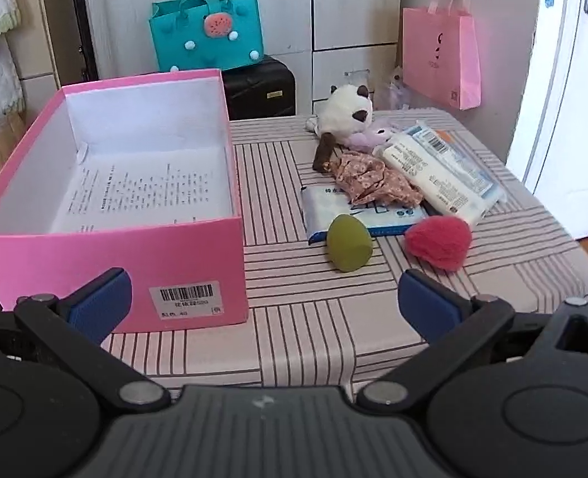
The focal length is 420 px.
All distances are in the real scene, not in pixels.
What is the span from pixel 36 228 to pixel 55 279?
130mm

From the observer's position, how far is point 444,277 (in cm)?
36.5

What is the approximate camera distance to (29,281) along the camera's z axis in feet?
0.842

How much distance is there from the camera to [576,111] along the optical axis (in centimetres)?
92.7

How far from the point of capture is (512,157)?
39.05 inches

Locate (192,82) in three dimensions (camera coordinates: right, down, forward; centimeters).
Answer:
(-12.0, -18.5, 46.0)

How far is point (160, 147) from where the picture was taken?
506mm

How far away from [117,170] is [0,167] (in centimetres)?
78.8

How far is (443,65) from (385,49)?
1.301ft

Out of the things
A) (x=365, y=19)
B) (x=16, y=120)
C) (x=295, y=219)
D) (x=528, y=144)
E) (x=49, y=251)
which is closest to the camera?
(x=49, y=251)

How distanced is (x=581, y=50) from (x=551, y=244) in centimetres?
77.9

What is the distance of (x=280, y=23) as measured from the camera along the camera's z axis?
1193 millimetres

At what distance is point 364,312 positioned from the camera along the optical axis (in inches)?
13.30

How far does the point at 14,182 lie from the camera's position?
0.307 m

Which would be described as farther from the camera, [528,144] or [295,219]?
[528,144]

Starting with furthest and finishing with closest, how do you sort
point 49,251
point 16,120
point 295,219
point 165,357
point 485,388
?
1. point 16,120
2. point 295,219
3. point 165,357
4. point 49,251
5. point 485,388

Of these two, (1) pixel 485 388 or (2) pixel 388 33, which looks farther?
(2) pixel 388 33

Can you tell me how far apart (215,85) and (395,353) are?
0.358 m

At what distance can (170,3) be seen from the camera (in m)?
0.991

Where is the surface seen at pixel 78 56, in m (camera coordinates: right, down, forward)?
(-0.782, -0.642, 1.258)

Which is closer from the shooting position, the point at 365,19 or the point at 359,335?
the point at 359,335

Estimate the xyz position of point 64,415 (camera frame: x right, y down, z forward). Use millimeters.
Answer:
(-33, 28, 51)

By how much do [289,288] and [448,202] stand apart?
18.5 cm
